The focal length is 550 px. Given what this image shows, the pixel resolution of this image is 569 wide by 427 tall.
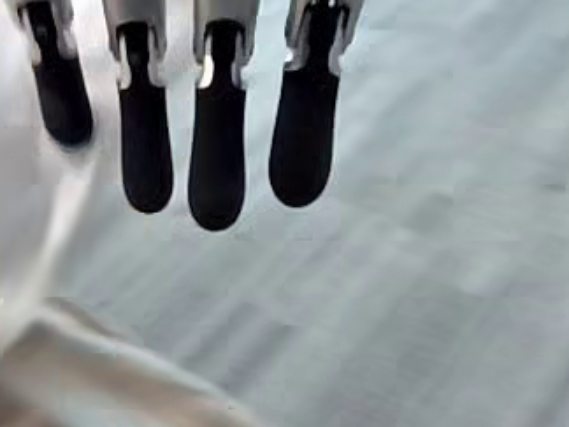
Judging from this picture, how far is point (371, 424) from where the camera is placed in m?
0.69

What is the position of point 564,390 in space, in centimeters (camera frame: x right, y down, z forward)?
(31.2, 19.9, 67.9)

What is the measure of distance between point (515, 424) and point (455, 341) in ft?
0.36

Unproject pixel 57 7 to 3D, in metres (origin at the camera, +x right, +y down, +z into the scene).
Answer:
(-0.054, -0.049, 0.124)

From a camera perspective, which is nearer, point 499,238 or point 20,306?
point 20,306

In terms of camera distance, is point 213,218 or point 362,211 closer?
point 213,218

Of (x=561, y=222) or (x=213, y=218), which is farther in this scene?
(x=561, y=222)

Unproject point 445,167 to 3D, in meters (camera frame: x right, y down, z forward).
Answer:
(0.248, -0.073, 0.897)

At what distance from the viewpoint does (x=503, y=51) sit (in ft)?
3.35

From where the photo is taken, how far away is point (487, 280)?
2.559 feet

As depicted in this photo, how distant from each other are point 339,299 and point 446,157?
30.0 cm

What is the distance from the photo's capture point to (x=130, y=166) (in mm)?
154

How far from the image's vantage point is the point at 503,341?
726mm

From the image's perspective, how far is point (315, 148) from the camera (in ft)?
0.43

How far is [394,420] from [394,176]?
37.4 centimetres

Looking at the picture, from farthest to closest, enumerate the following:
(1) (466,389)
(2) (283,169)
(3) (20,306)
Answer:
(1) (466,389) > (3) (20,306) > (2) (283,169)

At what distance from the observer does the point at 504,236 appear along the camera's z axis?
32.14 inches

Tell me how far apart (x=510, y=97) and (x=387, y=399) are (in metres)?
0.55

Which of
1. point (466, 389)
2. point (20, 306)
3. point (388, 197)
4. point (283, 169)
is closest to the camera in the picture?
point (283, 169)

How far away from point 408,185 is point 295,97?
0.78 metres

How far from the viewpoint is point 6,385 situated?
0.19m

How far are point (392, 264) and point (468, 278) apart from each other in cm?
9.8

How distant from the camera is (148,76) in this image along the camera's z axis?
0.14 metres
